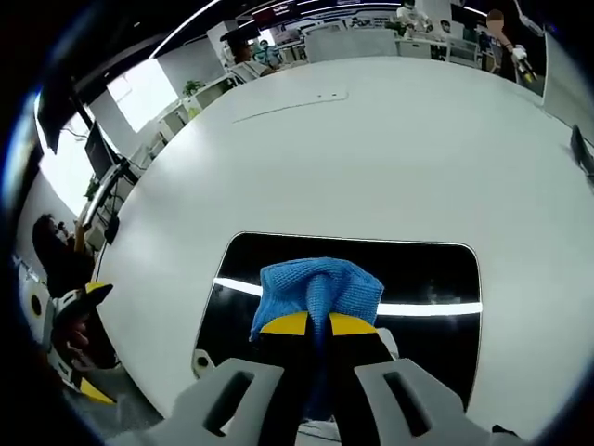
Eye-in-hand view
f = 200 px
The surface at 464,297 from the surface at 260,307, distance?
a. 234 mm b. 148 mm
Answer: b.
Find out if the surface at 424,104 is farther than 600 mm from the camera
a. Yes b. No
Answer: b.
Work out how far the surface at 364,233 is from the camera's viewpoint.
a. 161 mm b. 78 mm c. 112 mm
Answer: a.
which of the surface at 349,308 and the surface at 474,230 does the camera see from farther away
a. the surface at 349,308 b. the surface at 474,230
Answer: b.
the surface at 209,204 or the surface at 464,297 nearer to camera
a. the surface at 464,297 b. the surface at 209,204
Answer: a.
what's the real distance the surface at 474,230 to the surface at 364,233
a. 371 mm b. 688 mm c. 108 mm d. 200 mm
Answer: c.
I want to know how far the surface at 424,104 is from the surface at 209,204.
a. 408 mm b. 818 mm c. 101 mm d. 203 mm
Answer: a.
